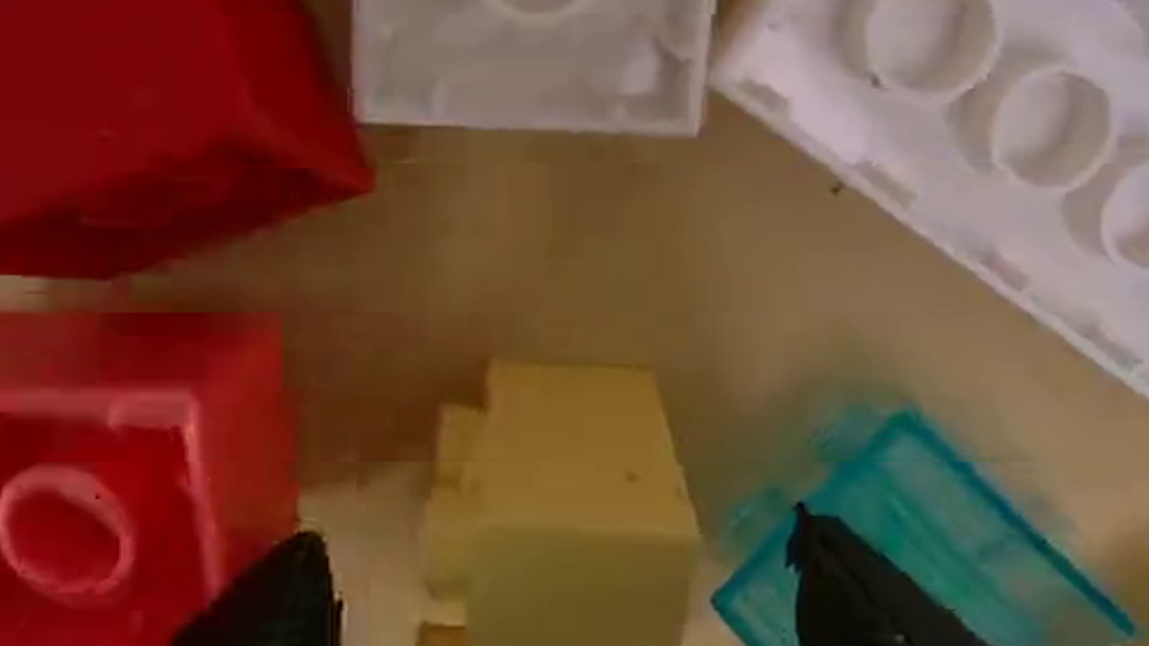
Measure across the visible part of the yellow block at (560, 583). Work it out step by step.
Physical size: about 2.3 cm
Endpoints: (425, 574), (695, 593)
Size in pixels = sqrt((695 - 425)^2 + (593 - 574)^2) = 271 px
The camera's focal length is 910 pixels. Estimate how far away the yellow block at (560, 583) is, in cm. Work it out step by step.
Depth = focal length * physical size / size in pixels = 910 * 2.3 / 271 = 7.7 cm
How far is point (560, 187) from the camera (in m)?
0.099
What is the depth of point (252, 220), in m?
0.090
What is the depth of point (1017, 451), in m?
0.111
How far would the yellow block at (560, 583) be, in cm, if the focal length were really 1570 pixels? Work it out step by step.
Depth = focal length * physical size / size in pixels = 1570 * 2.3 / 271 = 13.3 cm
